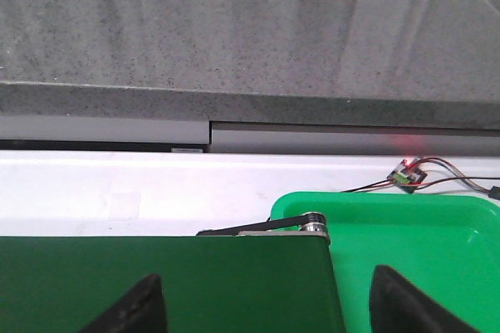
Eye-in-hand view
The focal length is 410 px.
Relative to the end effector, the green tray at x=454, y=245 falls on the right.
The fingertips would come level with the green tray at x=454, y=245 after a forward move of 29.9 centimetres.
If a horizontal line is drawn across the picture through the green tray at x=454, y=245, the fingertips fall below it.
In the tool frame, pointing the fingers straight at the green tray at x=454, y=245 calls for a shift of 20.1 centimetres to the right and 14.1 centimetres down.
